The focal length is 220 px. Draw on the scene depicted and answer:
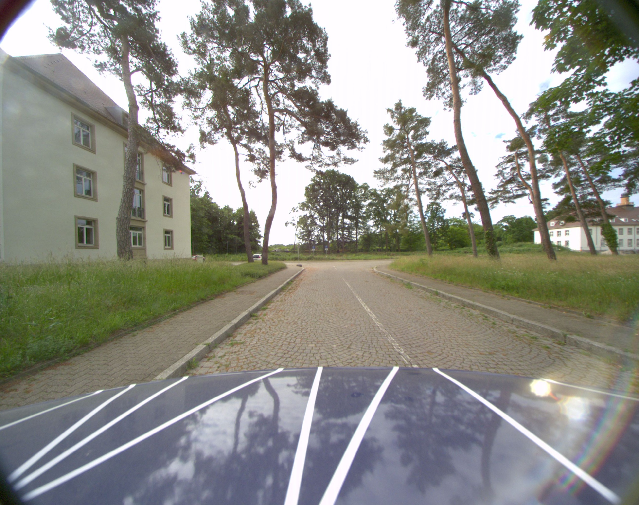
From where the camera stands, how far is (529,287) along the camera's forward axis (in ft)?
22.6

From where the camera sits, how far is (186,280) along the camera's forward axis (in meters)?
7.26

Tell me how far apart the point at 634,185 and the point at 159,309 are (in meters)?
54.8

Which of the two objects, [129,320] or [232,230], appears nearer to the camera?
[129,320]

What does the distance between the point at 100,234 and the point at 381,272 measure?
70.4 feet

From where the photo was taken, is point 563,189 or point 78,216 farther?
point 563,189

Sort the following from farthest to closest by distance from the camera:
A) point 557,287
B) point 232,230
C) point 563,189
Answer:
point 232,230, point 563,189, point 557,287

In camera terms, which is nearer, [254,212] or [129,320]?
[129,320]

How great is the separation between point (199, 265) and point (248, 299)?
7.87 ft

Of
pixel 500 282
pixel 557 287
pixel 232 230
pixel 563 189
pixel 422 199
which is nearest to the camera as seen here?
pixel 557 287

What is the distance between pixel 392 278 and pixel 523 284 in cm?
699

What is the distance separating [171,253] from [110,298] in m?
23.5

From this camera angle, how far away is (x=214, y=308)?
6510mm

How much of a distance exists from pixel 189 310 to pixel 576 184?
173 feet

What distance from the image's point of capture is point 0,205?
11.8 m

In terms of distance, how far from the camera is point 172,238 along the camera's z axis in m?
25.0

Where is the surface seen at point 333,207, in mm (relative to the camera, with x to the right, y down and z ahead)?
(3816, -14657, 69343)

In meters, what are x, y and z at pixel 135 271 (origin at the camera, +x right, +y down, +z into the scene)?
(-5.06, 0.45, 6.13)

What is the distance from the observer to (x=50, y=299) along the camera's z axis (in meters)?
4.26

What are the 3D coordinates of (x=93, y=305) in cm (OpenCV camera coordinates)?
(-435, 97, 429)

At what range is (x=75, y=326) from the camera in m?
3.80

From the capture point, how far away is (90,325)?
389 centimetres

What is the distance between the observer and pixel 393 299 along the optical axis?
804 cm
